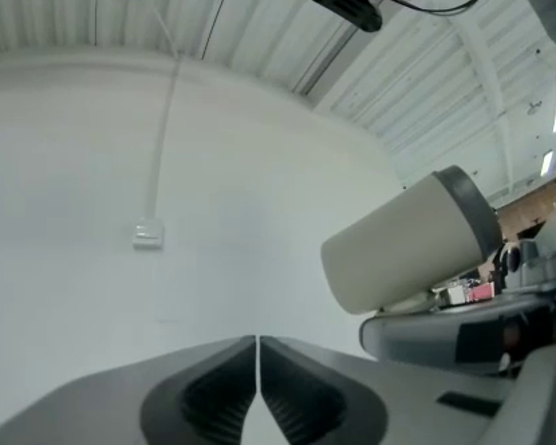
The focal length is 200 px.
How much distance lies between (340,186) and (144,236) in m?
1.060

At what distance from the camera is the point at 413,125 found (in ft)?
6.175

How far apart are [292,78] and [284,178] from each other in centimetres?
94.2

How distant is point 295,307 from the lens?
72.7cm

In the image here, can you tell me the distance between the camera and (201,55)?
1.051 m

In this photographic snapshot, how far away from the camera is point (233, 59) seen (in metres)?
1.135

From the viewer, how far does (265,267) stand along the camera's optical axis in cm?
73.3

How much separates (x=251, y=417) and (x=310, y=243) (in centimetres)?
69.3

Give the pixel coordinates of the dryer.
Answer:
[407,243]

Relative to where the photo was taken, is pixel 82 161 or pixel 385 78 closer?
pixel 82 161

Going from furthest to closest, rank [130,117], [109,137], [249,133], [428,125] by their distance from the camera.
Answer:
[428,125], [249,133], [130,117], [109,137]

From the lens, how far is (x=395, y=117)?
1.781 metres

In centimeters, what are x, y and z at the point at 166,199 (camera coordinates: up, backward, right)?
(8.6, -64.0, -38.3)

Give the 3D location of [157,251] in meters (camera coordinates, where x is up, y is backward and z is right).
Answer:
(-0.087, -0.565, -0.377)

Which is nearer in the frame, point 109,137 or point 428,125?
point 109,137

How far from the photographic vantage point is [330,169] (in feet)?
3.975

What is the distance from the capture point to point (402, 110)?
5.588ft

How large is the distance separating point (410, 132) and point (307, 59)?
4.800ft
